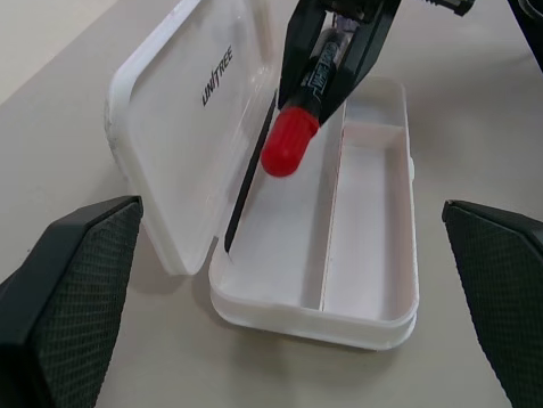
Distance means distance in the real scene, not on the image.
The spot at pixel column 177, row 193 lies at a distance from the spot at pixel column 90, row 190 of about 92 mm.
The distance from the camera to the spot at pixel column 177, row 193 is 182 mm.
The spot at pixel column 90, row 190 is at a depth of 249 mm.
Of the spot at pixel column 173, row 86 and the spot at pixel column 239, row 82, the more distant from the viewpoint is the spot at pixel column 239, row 82.
The distance of the spot at pixel column 346, row 331 from the spot at pixel column 396, row 339 is about 20 mm.
In this image, the depth of the spot at pixel column 346, row 331 is roughly 175 mm.
Of the spot at pixel column 21, row 279 and the spot at pixel column 396, row 339, the one with the larger depth is the spot at pixel column 396, row 339.
